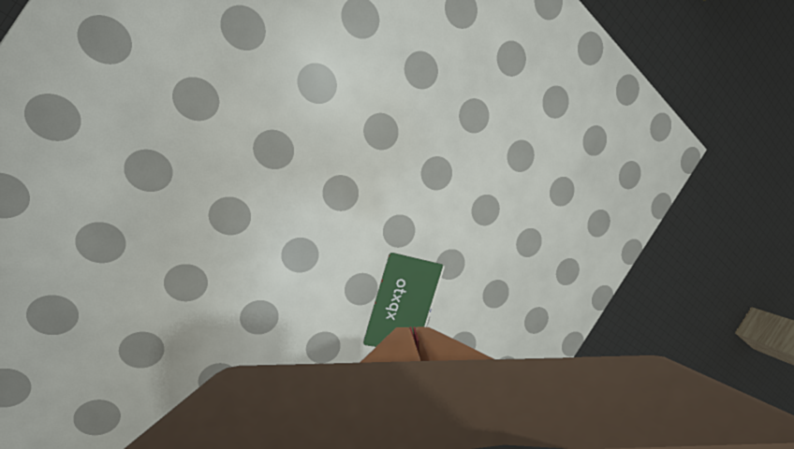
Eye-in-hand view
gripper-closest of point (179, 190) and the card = card
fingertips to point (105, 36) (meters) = left by 0.19, up by 0.17, forward by 0.06
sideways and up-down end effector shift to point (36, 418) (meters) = left by 0.26, down by 0.08
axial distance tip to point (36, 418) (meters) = 0.09
